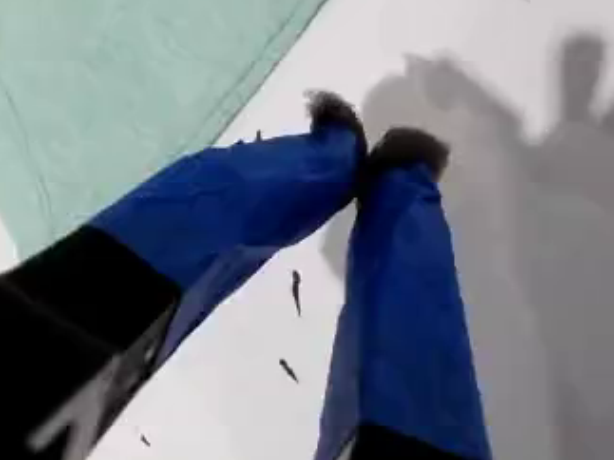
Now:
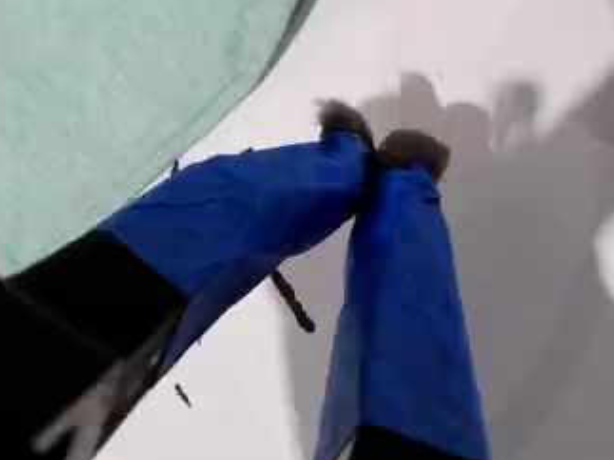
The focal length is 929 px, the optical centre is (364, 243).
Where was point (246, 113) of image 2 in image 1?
[294, 60]
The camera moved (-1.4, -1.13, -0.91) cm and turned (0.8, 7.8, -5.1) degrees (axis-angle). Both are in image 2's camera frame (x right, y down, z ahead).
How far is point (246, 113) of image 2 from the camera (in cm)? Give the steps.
Match in image 1: (294, 60)
Lens distortion: small
Without the rotation = (294, 60) rotated by (-0.8, -7.8, 5.1) degrees = (182, 59)
Disparity in x = 182 - 246 = -64 px
Pixels from centre = 182 - 364 = -182 px
Depth = (focal length * move right - pixels from centre * move ahead) / disparity = (929 * (-1.4) - (-182) * (-0.91)) / (-64) = (-1300.6 - 165.62) / (-64) = -1466.22 / (-64) = 22.9 cm
